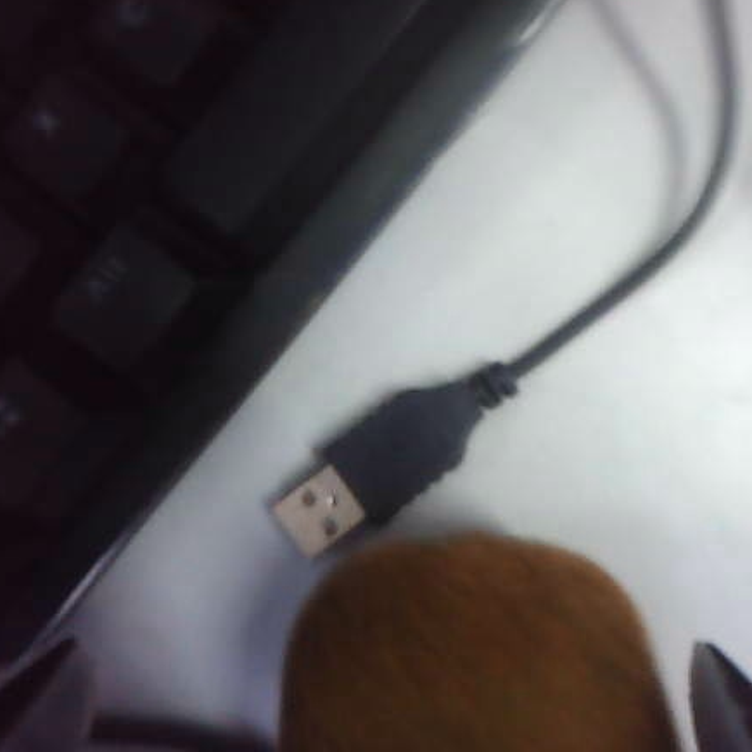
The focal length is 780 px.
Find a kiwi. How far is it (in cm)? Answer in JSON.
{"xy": [472, 650], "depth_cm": 10.3}
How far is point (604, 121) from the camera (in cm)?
13.9
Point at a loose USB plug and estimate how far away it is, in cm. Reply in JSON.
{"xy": [362, 474], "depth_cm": 13.2}
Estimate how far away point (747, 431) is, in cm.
13.7
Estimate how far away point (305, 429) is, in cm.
13.7
